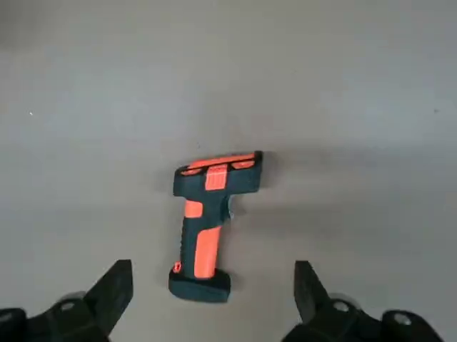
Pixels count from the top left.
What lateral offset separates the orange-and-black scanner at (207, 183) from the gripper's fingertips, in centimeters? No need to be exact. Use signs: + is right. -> -2
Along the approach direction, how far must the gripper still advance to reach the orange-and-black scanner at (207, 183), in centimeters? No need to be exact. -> 15
